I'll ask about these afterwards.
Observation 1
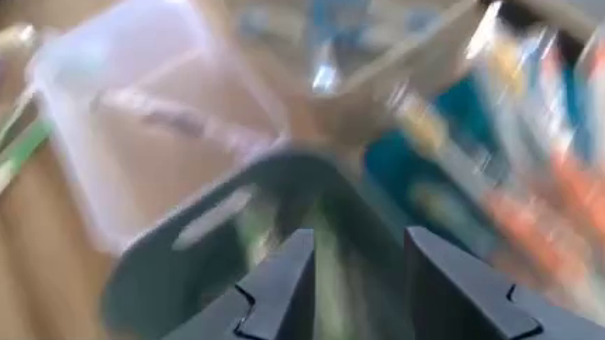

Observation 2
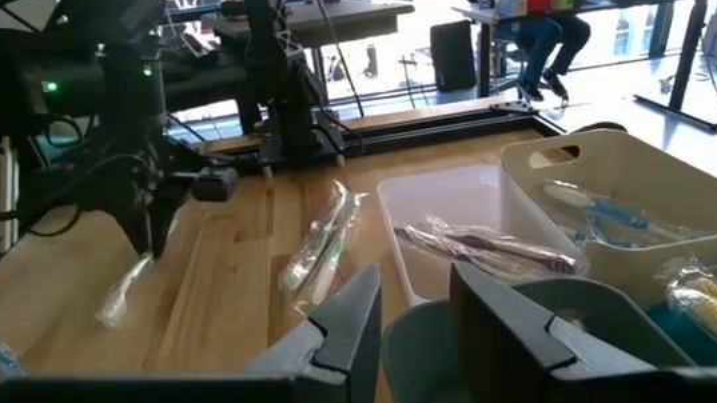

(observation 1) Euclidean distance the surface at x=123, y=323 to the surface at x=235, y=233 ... 3 inches
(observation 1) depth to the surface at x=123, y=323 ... 9 inches
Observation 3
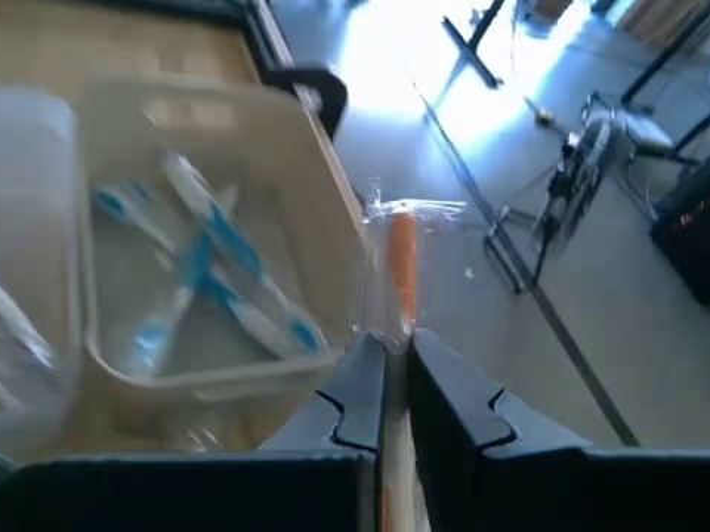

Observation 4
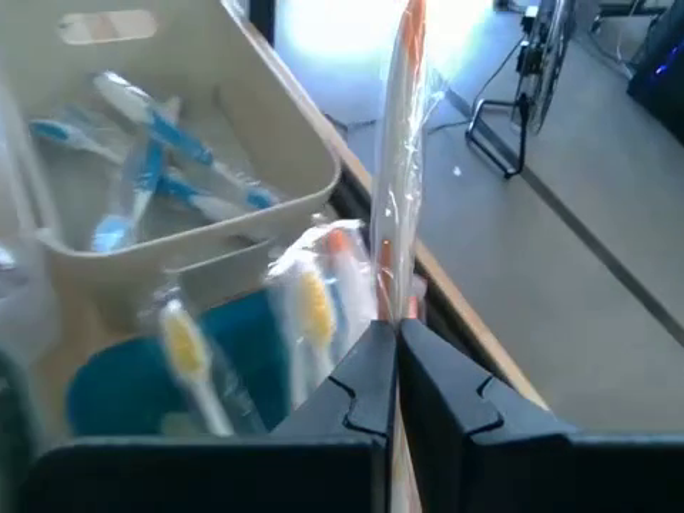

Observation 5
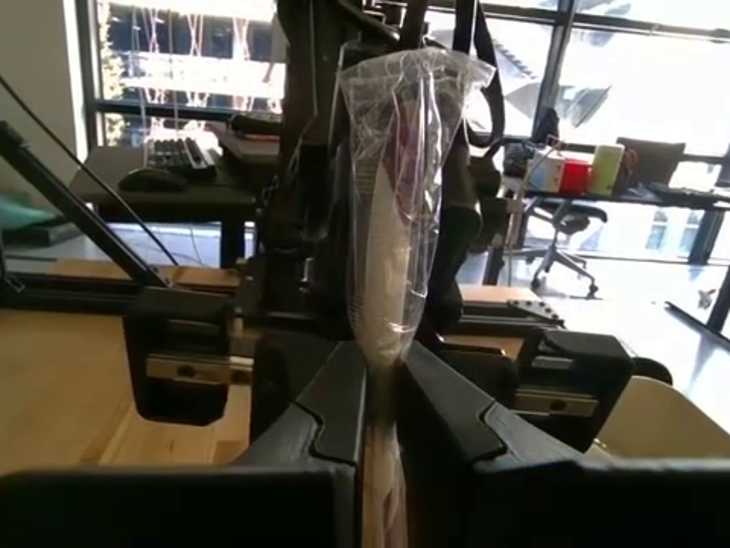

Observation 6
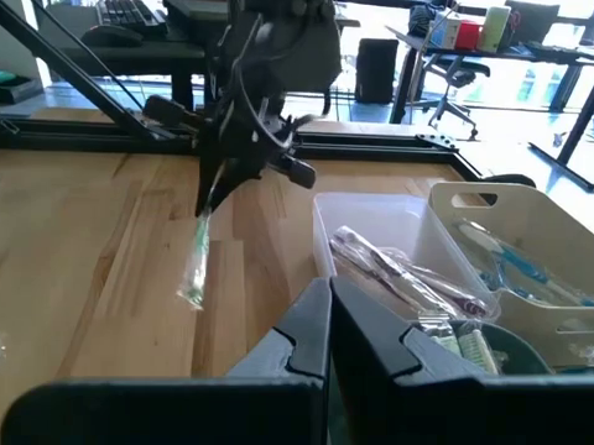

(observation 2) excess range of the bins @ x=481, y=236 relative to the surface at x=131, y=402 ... 14 inches
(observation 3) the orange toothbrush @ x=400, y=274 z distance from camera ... 4 inches
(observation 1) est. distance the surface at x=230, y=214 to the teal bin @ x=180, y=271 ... 2 inches
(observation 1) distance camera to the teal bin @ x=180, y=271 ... 10 inches
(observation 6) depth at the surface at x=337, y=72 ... 12 inches
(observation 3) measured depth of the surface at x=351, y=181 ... 71 inches
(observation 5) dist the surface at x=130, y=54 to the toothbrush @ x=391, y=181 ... 148 inches
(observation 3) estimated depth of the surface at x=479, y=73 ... 114 inches
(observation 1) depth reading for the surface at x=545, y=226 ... 9 inches
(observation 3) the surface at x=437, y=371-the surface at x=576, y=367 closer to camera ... the surface at x=437, y=371
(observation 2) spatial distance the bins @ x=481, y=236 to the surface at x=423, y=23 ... 129 inches
